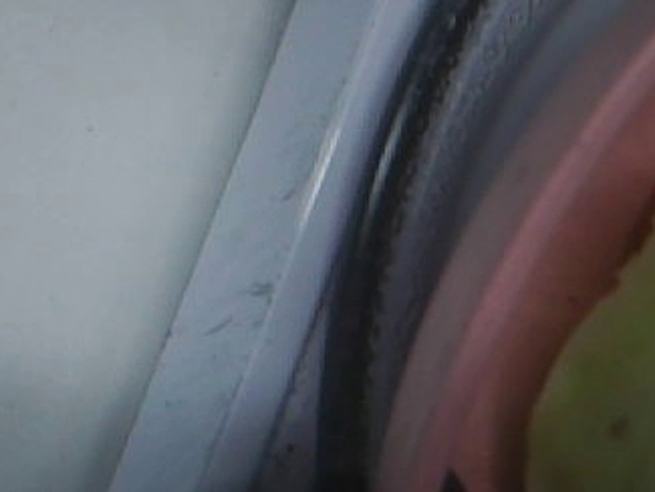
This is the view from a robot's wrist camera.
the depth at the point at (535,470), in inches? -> 4.9
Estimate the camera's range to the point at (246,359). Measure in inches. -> 5.5
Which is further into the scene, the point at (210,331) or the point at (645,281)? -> point at (210,331)
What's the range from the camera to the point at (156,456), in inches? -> 5.9
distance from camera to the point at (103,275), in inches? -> 6.8
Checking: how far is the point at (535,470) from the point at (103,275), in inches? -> 3.3
